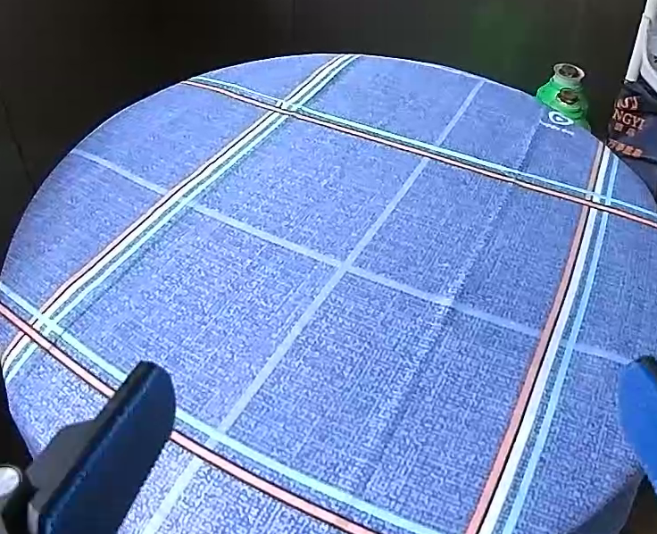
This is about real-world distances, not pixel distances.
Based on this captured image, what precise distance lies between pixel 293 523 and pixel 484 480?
0.105 metres

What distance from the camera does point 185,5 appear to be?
116.3 centimetres

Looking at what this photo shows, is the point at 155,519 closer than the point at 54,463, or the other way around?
the point at 54,463

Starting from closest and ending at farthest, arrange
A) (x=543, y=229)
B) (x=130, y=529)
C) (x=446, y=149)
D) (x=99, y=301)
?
(x=130, y=529) < (x=99, y=301) < (x=543, y=229) < (x=446, y=149)

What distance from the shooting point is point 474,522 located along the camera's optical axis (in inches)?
10.33

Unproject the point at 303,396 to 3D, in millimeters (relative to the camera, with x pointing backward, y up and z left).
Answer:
(-321, -77, 16)

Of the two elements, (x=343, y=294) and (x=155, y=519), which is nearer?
(x=155, y=519)

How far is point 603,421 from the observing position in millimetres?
296

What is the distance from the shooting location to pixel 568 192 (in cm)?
44.2

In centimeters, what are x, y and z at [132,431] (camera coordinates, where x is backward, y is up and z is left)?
(-10.0, -3.3, 3.9)

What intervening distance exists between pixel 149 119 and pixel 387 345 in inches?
13.76

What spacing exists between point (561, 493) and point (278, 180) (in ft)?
1.063

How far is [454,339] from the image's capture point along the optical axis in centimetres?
34.7

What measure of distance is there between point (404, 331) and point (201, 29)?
1.107 m

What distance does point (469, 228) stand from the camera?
417 millimetres

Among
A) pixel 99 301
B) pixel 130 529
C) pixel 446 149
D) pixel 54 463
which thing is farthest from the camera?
pixel 446 149

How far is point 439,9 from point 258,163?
0.905 meters

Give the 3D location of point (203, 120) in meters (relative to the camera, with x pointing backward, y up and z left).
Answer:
(-0.525, 0.142, 0.127)

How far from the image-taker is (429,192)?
1.466 ft

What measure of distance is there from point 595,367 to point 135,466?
1.008 ft

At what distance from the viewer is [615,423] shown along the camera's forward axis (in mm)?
294

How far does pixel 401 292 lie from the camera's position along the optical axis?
0.375m

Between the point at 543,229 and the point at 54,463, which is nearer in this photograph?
the point at 54,463
